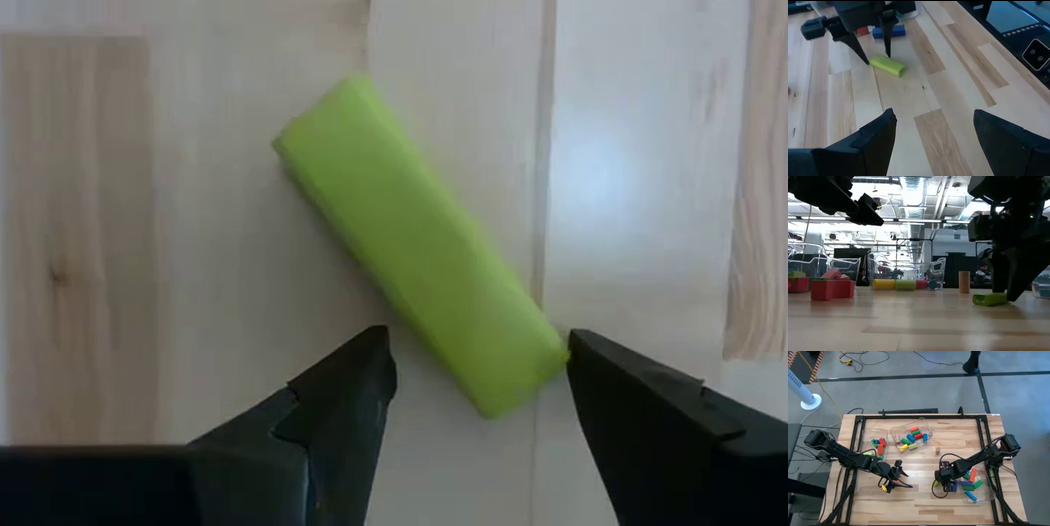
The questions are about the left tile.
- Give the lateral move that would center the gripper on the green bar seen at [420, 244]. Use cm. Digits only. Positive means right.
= -1.5
